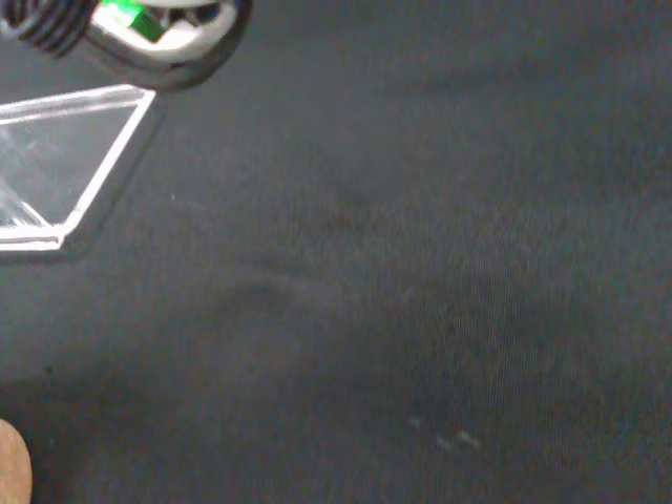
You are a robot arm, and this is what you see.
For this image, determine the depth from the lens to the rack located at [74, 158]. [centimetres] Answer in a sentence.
From the viewpoint of this photo, the rack located at [74, 158] is 31.2 centimetres away.
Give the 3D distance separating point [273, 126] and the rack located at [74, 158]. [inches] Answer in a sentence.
Measured in 3D, the distance from point [273, 126] to the rack located at [74, 158] is 4.1 inches.
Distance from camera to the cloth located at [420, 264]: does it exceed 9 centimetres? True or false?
true
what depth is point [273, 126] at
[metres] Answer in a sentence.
From the viewpoint of this photo, point [273, 126] is 0.279 metres away.
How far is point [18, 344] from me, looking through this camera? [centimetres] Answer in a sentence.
From the viewpoint of this photo, point [18, 344] is 24.8 centimetres away.
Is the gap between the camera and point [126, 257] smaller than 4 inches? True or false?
false
